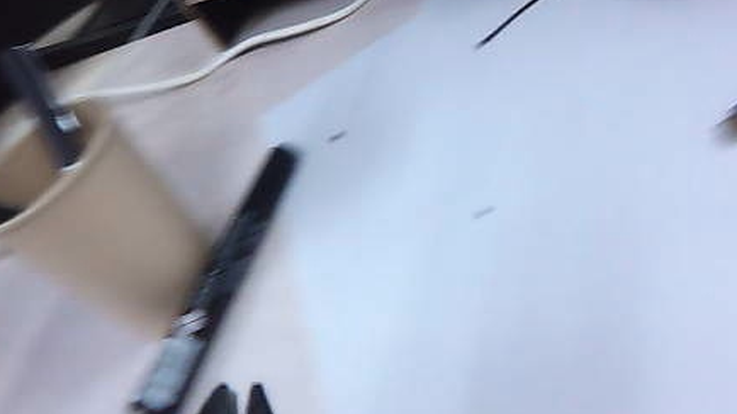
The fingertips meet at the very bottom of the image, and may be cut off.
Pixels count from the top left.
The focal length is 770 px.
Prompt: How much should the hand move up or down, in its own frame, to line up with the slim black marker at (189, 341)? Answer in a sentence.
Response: Move the gripper 16cm down.

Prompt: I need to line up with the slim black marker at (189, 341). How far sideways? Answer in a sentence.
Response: That's 5cm left.

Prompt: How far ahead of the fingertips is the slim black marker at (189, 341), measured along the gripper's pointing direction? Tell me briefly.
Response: 15cm ahead.

